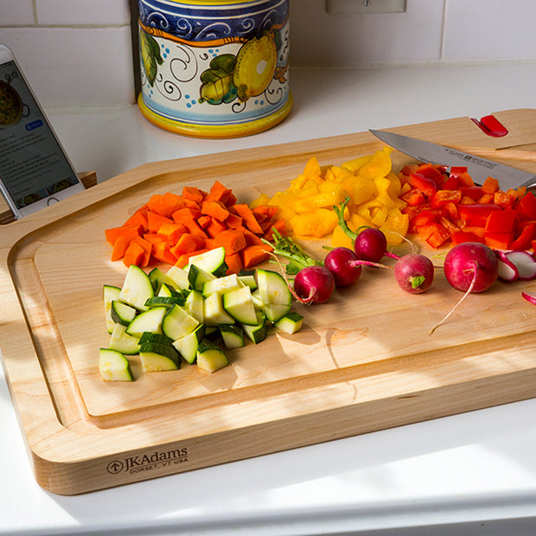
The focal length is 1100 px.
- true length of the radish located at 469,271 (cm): 6
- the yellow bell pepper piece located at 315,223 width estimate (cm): 2
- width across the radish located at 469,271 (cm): 3
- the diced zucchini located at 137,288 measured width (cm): 2
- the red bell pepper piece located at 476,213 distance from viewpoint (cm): 71
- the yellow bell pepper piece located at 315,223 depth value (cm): 71
